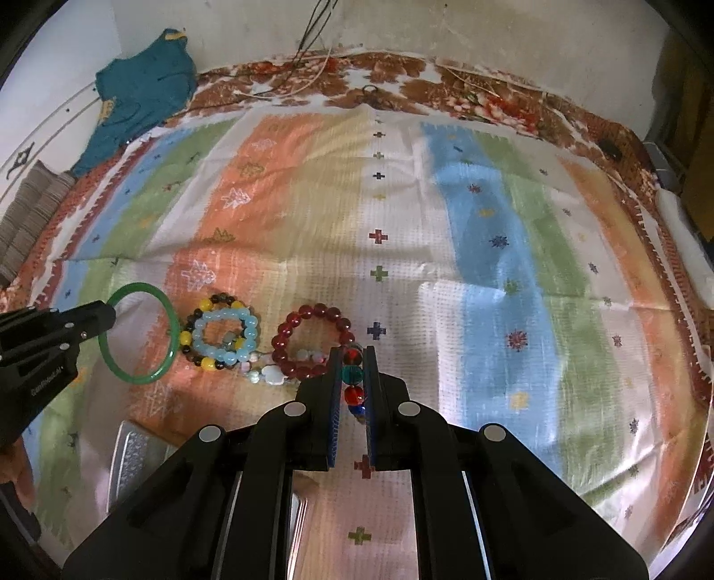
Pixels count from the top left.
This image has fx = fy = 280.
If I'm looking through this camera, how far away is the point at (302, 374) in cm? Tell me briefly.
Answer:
Approximately 20.6cm.
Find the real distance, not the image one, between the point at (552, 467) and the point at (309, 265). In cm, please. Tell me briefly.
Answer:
Somewhere around 30.9cm.
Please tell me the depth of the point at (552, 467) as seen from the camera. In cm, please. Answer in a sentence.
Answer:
That's 16.3cm.
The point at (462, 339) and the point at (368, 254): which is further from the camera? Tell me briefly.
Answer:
Looks like the point at (368, 254).
